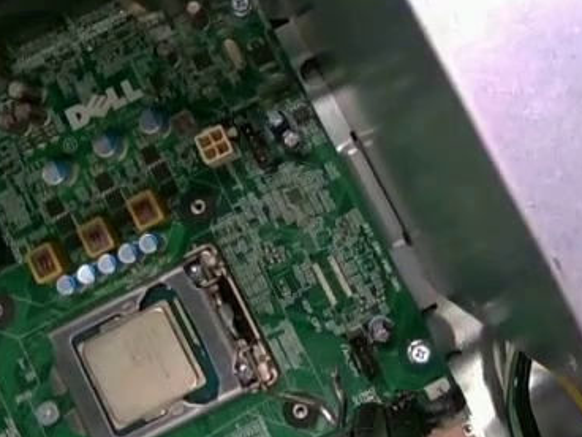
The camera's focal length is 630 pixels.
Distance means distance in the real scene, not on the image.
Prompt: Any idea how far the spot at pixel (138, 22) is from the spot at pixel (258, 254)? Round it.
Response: 9 cm

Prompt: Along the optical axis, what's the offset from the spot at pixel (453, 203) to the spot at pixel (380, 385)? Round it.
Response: 10 cm

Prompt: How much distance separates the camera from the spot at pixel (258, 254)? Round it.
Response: 21 cm

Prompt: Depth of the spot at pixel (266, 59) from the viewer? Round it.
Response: 21 cm

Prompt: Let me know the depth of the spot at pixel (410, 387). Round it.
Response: 21 cm

